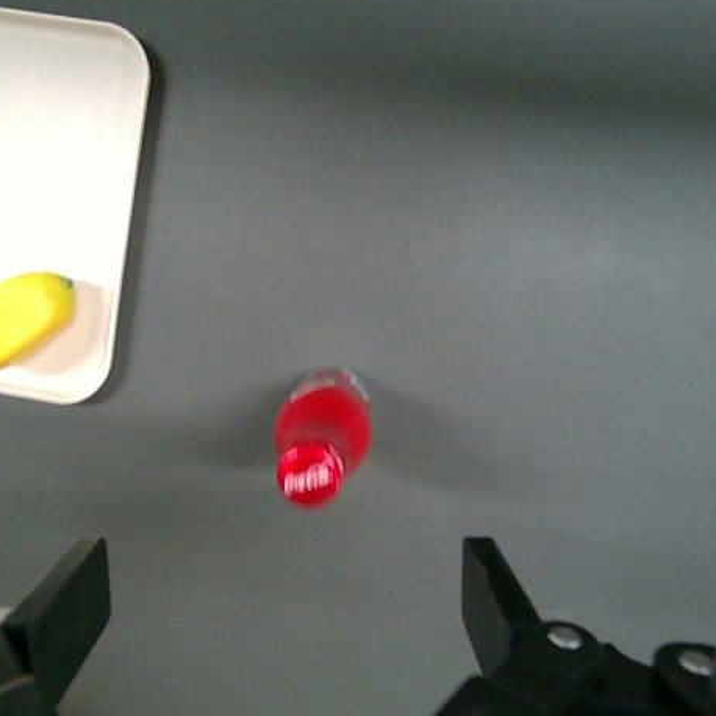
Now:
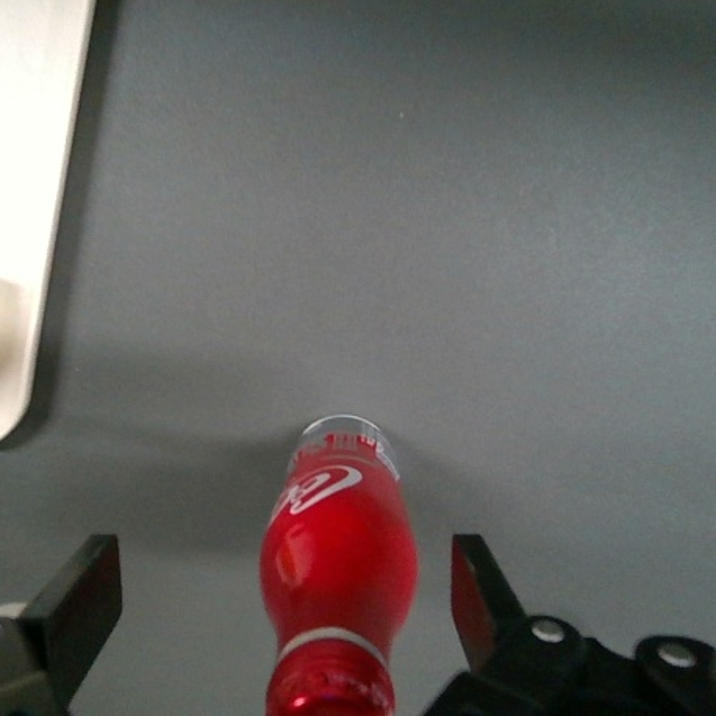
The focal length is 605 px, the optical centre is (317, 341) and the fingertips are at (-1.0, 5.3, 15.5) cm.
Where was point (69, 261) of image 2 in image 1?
[136, 269]
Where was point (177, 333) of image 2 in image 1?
[212, 315]
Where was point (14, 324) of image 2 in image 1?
[99, 314]
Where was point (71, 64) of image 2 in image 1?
[133, 135]
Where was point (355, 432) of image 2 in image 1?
[336, 369]
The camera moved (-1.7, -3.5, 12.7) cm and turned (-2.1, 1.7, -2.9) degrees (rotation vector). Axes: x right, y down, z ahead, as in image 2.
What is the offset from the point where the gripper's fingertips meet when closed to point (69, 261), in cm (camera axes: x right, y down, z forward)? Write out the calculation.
In image 1: (136, 269)
Lens distortion: small
With the camera's turn undone = (136, 269) rotated by (2.1, -1.7, 2.9) degrees = (120, 236)
Disparity in x = 120 - 69 = 51 px
Pixels from centre = 120 - 317 = -197 px
Depth = (focal length * move right - pixels from centre * move ahead) / disparity = (605 * (-1.7) - (-197) * 12.7) / 51 = (-1028.5 - (-2501.9)) / 51 = 1473.4 / 51 = 28.9 cm
Right of the camera = (x - centre x) * depth / focal length = (69 - 317) * 28.9 / 605 = -11.8 cm
Down from the camera = (y - centre y) * depth / focal length = (261 - 341) * 28.9 / 605 = -3.8 cm
From the fingertips = (right, down, depth) - fingertips = (-11.8, -3.8, 28.9) - (-1.0, 5.3, 15.5) = (-10.8, -9.1, 13.4) cm
Would the fingertips close on that exact spot? no
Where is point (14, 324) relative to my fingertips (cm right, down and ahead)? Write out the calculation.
In image 1: (99, 314)
Lens distortion: small
With the camera's turn undone = (99, 314) rotated by (2.1, -1.7, 2.9) degrees = (80, 280)
Disparity in x = 80 - 14 = 66 px
Pixels from centre = 80 - 317 = -237 px
Depth = (focal length * move right - pixels from centre * move ahead) / disparity = (605 * (-1.7) - (-237) * 12.7) / 66 = (-1028.5 - (-3009.9)) / 66 = 1981.4 / 66 = 30.0 cm
Right of the camera = (x - centre x) * depth / focal length = (14 - 317) * 30.0 / 605 = -15.0 cm
Down from the camera = (y - centre y) * depth / focal length = (324 - 341) * 30.0 / 605 = -0.8 cm
From the fingertips = (right, down, depth) - fingertips = (-15.0, -0.8, 30.0) - (-1.0, 5.3, 15.5) = (-14.0, -6.1, 14.5) cm
Would the fingertips close on that exact spot? no
